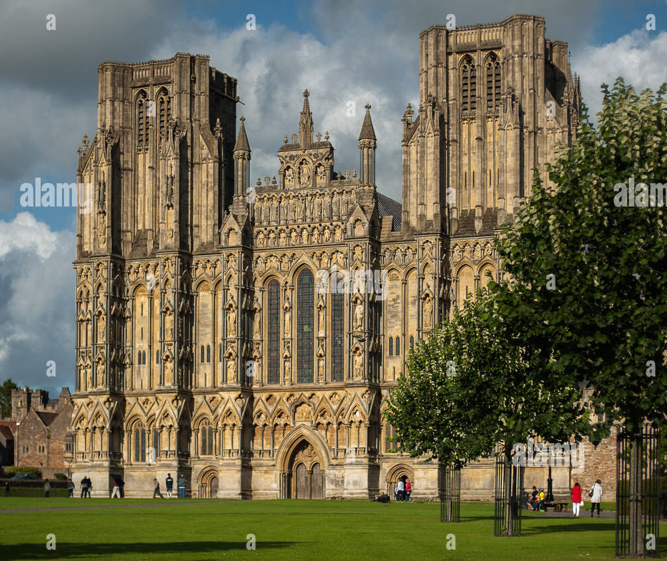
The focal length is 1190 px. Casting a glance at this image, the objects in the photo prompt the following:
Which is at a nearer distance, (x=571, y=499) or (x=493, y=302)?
(x=493, y=302)

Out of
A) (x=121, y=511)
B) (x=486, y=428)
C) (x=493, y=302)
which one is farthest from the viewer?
(x=121, y=511)

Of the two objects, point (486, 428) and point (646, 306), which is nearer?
point (646, 306)

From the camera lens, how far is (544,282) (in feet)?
94.8

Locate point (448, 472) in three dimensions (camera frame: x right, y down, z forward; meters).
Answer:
(5.48, 9.20, 56.40)

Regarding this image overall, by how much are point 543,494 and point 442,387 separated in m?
21.9

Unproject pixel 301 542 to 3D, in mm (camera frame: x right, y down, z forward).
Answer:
(-885, 7232, 32608)

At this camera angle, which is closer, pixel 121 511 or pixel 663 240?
pixel 663 240

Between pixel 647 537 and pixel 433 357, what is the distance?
23.0 metres

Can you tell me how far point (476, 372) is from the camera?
41.3m

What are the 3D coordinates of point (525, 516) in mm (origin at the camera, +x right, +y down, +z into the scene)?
(9379, 11510, 57498)

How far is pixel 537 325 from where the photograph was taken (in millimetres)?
29031

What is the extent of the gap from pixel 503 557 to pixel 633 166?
9.88 metres

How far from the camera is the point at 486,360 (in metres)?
40.2

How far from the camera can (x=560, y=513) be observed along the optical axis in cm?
6200

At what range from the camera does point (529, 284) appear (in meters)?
31.5

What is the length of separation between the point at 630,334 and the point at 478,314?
11.5 meters

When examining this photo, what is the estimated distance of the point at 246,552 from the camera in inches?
1122

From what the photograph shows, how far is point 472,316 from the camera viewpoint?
147 feet

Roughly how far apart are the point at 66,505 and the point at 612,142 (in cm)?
3975

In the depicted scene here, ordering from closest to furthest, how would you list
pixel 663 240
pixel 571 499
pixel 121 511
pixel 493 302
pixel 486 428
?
pixel 663 240 → pixel 493 302 → pixel 486 428 → pixel 121 511 → pixel 571 499

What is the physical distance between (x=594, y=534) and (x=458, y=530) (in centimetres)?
497

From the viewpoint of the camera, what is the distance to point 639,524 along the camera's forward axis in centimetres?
2791
